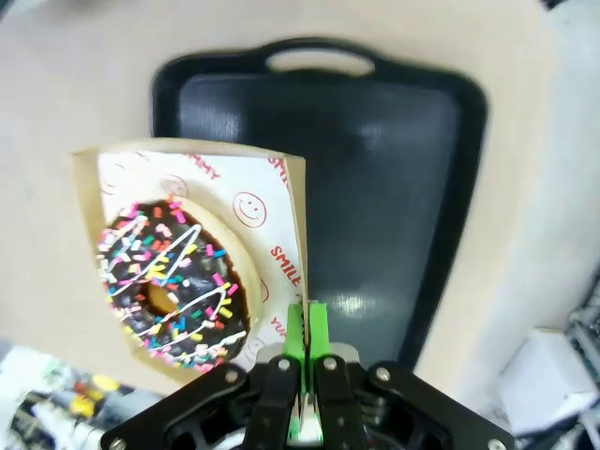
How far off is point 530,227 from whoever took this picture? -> 46.1in
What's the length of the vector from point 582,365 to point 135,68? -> 78.9in
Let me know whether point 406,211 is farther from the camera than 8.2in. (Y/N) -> Y
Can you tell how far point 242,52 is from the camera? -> 9.3in
